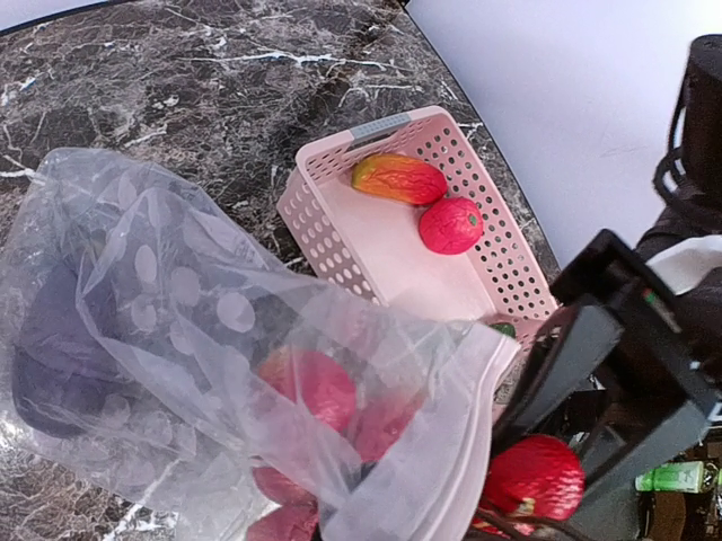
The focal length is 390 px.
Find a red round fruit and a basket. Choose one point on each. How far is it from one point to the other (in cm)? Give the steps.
Red round fruit: pixel (452, 225), depth: about 38.8 cm
Basket: pixel (420, 278), depth: about 41.5 cm
Offset in the image plane: about 6.2 cm
Depth offset = 41.5 - 38.8 = 2.7 cm
Distance = sqrt(offset in the image plane^2 + depth offset^2) = sqrt(6.2^2 + 2.7^2) = 6.8 cm
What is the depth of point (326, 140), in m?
0.299
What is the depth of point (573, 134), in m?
0.528
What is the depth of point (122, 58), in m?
0.309
